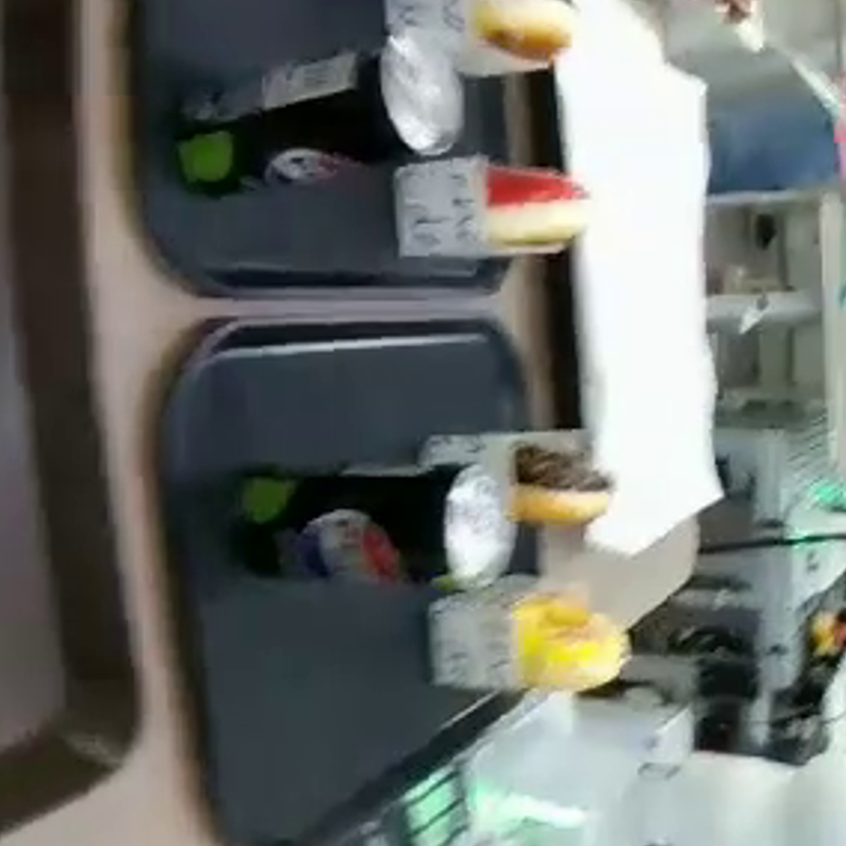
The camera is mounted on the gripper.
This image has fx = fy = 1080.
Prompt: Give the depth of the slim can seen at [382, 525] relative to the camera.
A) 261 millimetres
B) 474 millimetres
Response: B

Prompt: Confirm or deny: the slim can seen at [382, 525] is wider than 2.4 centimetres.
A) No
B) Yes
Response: B

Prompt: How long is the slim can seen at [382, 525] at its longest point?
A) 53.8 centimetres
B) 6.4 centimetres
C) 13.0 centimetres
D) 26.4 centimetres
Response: C

